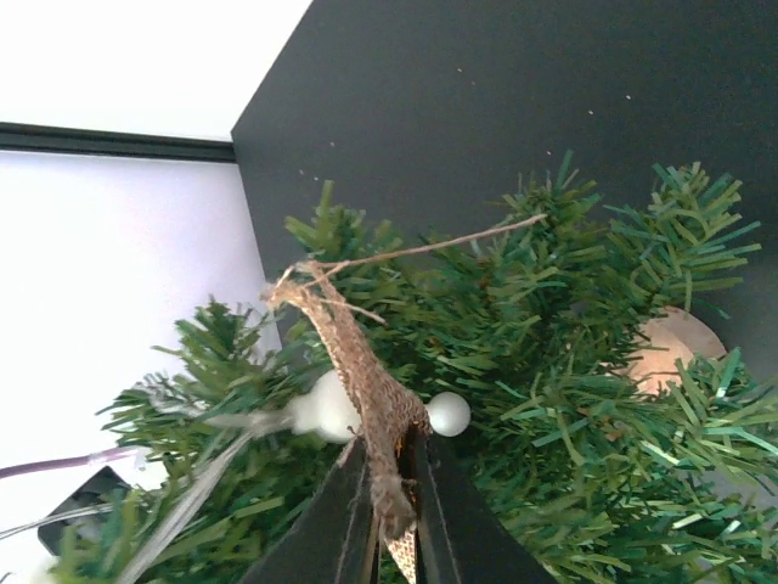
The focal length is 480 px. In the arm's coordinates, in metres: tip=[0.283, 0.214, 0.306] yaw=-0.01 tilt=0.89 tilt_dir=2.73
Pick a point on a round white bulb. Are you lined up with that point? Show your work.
Round white bulb: at (446, 408)
Going straight down, the gripper lands at: (766, 301)
Error right in the picture: about -0.041 m
Error up in the picture: about -0.017 m
Picture right, in the arm's axes = (cos(yaw), sin(yaw)) = (cos(-0.01), sin(-0.01)) = (1.000, -0.010)
Picture up, in the arm's axes = (-sin(yaw), cos(yaw)) = (0.010, 1.000)
Move = error right * picture right + error up * picture up = -0.041 * (1.000, -0.010) + (-0.017) * (0.010, 1.000) = (-0.041, -0.017) m
Target = tip + move = (0.283, 0.214) + (-0.041, -0.017) = (0.242, 0.197) m
Length of the move = sqrt((-0.041)^2 + (-0.017)^2) = 0.044 m
Lined up (within 0.02 m)? 0.044 >= 0.02, so no
